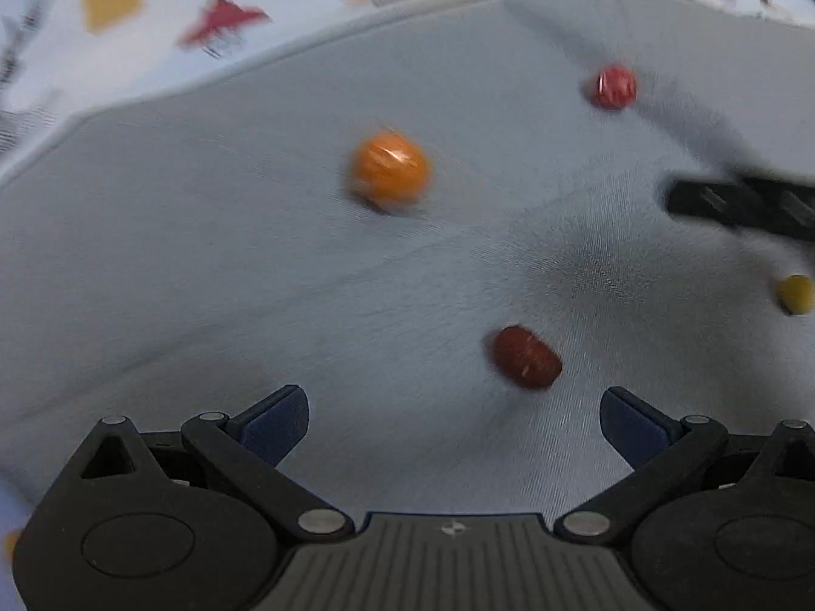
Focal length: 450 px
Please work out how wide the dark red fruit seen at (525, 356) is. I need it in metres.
About 0.024 metres.
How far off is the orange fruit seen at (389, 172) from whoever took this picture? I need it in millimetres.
About 215 millimetres.
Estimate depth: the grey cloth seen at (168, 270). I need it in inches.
About 8.0 inches.
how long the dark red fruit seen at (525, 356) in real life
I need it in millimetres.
About 35 millimetres.
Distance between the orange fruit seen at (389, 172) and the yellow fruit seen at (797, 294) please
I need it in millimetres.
About 253 millimetres.
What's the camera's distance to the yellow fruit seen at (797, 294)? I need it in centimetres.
About 22.3 centimetres.
